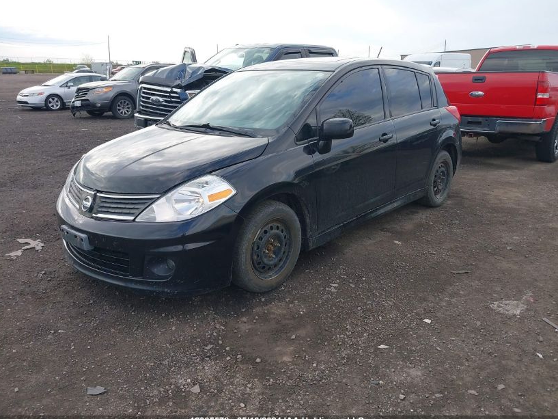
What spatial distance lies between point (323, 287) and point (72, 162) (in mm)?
6199

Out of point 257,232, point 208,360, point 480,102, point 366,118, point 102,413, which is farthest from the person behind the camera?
point 480,102

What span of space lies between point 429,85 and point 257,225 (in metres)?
3.37

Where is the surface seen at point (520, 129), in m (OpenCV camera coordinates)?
(3.95, -1.31, 7.80)

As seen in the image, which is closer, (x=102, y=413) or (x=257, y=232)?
(x=102, y=413)

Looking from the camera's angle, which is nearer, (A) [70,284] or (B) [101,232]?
(B) [101,232]

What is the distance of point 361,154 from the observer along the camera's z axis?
14.4ft

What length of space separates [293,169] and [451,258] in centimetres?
188

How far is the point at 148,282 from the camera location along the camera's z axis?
10.9 feet

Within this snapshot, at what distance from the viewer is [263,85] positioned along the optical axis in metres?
4.54

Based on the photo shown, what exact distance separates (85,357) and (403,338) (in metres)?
2.07

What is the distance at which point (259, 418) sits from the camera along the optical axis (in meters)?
2.50

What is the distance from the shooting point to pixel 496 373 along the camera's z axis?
2.85 m

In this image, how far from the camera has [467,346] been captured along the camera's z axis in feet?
10.2

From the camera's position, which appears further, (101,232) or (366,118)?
(366,118)

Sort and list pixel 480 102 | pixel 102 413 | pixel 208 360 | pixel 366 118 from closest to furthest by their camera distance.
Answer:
1. pixel 102 413
2. pixel 208 360
3. pixel 366 118
4. pixel 480 102

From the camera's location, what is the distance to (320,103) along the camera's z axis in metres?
4.11

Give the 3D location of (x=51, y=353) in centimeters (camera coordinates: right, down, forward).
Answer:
(-145, 91, 304)

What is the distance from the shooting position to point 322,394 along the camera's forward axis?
268 centimetres

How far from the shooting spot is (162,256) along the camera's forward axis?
10.6 feet

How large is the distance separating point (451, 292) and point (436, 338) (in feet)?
2.43

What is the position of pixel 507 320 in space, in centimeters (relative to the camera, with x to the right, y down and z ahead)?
(165, 80, 344)

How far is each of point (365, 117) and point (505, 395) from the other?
2.73m
